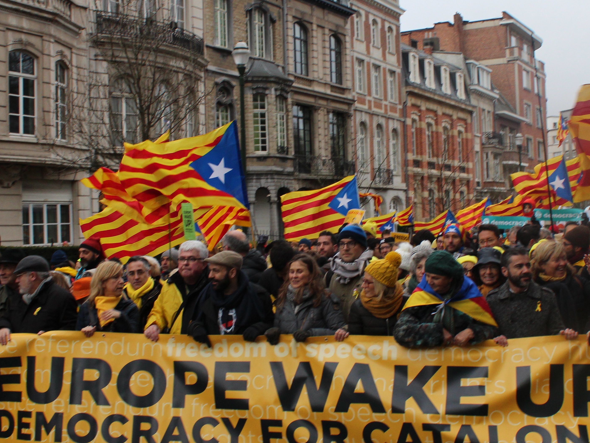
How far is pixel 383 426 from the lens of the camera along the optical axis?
475 cm

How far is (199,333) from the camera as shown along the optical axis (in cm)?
517

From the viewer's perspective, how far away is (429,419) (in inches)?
184

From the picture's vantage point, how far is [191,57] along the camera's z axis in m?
25.2

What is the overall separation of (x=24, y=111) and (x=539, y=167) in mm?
14322

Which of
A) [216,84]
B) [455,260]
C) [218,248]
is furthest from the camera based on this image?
[216,84]

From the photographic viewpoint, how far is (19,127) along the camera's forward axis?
67.4ft

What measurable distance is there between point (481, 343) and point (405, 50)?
143 feet

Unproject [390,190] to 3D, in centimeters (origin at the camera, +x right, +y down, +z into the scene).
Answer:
(558, -184, 4220)

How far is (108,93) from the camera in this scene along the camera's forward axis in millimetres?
21927

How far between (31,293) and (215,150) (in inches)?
140

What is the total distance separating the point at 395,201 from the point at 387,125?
4.55 m

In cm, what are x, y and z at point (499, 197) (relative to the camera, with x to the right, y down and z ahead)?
(1673, -198, 5871)

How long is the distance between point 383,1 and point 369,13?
6.08 ft

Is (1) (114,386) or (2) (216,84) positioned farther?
(2) (216,84)

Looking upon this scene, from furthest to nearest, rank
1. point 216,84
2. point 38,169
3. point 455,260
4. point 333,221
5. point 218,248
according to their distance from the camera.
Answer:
point 216,84 > point 38,169 > point 333,221 > point 218,248 > point 455,260

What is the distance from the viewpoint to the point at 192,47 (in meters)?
26.7

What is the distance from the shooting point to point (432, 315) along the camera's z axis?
4.87 m

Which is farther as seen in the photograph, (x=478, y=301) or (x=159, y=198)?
(x=159, y=198)

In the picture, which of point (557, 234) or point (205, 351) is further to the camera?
point (557, 234)

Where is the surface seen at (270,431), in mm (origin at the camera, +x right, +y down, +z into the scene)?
(-164, 1414, 4930)

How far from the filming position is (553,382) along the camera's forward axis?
4.60 m

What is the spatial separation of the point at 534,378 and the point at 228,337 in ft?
6.81
